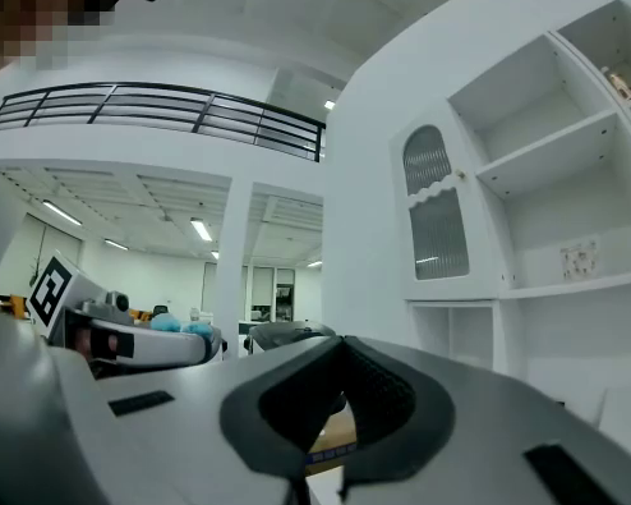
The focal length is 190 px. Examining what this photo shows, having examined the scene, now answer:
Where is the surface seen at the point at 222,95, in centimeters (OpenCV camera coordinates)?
(-135.0, -210.6, 211.9)

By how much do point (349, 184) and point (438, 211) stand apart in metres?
1.211

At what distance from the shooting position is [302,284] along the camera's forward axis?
5196mm

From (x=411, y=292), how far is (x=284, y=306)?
4928 mm

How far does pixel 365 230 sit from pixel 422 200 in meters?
0.740

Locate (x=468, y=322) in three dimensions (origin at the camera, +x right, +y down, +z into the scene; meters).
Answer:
(0.542, 0.265, 0.547)

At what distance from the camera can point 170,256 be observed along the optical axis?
15.647 feet

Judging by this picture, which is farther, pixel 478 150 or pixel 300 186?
pixel 300 186

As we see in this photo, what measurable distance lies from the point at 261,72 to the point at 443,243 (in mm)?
4170

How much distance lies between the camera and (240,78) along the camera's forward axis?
2.544 metres

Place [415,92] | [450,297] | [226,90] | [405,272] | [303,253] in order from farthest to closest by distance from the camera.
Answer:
[303,253] → [226,90] → [415,92] → [405,272] → [450,297]

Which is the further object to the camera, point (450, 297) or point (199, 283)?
point (199, 283)

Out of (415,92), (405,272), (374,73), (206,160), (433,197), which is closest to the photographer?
(433,197)

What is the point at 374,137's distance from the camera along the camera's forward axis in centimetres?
125.0

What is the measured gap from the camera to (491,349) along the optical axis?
0.449 meters

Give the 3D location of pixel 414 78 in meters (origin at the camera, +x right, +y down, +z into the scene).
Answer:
(0.583, -1.106, 0.850)

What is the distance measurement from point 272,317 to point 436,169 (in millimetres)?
5301

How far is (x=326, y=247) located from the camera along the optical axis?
194.5 cm

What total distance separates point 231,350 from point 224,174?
1623 millimetres

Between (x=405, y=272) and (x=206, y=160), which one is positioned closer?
(x=405, y=272)

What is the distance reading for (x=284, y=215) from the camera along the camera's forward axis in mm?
2943

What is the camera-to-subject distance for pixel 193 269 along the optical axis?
4.967 meters

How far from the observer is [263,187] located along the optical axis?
1.996 m
